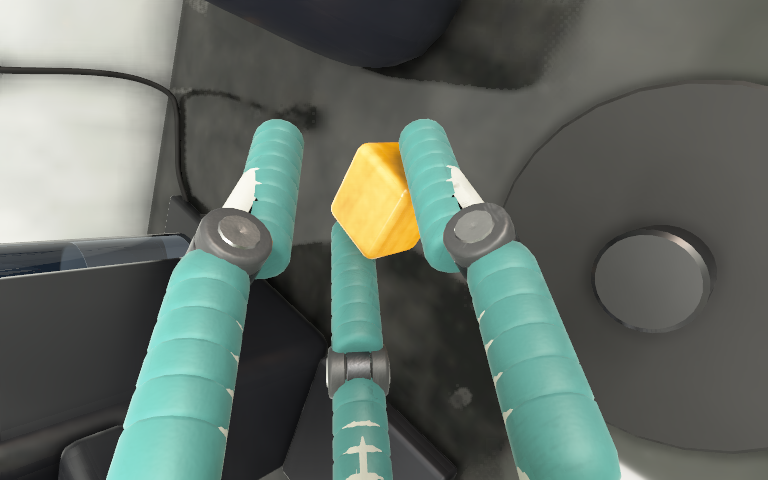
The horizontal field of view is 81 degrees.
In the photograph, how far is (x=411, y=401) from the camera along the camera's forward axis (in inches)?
12.86

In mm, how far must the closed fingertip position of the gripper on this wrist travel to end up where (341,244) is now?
18

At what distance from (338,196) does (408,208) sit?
2.6 centimetres

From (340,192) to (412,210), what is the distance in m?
0.025

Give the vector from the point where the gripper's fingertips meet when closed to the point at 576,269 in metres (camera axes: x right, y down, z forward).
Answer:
(0.104, 0.027, 0.093)

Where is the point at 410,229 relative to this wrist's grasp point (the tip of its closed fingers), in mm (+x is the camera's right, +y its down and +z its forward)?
(17, 9, 5)

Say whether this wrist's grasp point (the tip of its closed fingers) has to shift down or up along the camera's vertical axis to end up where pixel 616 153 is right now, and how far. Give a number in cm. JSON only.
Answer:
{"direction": "up", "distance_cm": 2.7}

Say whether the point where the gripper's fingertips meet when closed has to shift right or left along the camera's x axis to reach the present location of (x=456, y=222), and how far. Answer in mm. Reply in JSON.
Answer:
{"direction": "right", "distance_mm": 24}

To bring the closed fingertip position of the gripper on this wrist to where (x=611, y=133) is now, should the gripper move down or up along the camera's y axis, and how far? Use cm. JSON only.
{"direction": "up", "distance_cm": 3.7}

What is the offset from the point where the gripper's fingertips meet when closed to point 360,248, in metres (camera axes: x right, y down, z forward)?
(0.002, 0.015, 0.007)

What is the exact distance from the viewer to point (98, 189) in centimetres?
51.8

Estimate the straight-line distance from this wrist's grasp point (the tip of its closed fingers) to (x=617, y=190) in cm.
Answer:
14.1

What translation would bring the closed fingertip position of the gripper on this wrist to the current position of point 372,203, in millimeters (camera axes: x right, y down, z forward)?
(6, 2, -1)

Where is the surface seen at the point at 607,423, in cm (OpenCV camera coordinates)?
(10.9, 9.0, 22.1)

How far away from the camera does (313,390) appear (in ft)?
1.198

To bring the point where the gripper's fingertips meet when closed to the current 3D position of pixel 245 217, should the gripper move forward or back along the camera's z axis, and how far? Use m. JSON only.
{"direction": "back", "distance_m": 0.041}

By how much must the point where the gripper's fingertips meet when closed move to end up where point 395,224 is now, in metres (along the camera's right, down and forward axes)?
(0.012, 0.008, -0.002)

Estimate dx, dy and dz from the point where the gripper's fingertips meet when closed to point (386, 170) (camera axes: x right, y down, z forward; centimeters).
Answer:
(1.0, -0.7, -0.5)

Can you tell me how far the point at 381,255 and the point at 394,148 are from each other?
0.032 metres

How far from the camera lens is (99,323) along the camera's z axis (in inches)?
11.71
